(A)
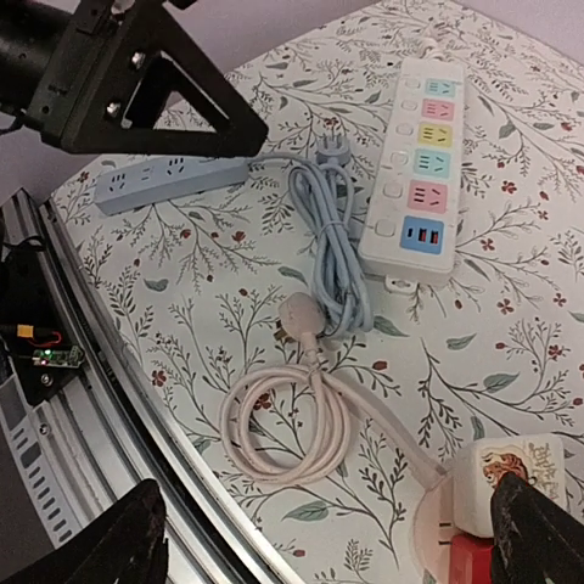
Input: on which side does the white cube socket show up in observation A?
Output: right
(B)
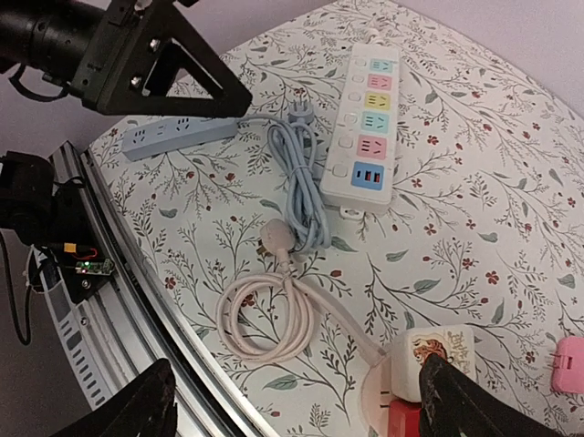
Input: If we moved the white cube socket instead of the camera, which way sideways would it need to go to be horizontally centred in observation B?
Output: left
